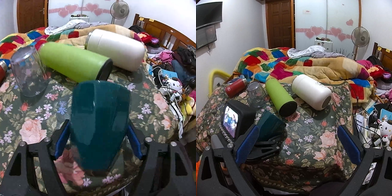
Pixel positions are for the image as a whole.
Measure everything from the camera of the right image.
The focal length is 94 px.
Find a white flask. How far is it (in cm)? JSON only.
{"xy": [312, 91], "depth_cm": 28.7}
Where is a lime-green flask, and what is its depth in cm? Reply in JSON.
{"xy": [280, 96], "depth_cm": 29.6}
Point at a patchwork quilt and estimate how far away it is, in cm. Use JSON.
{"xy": [273, 63], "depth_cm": 86.5}
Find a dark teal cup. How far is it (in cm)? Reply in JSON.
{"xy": [270, 126], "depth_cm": 21.6}
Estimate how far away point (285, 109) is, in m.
0.285
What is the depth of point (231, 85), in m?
0.379
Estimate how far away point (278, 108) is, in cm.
27.7
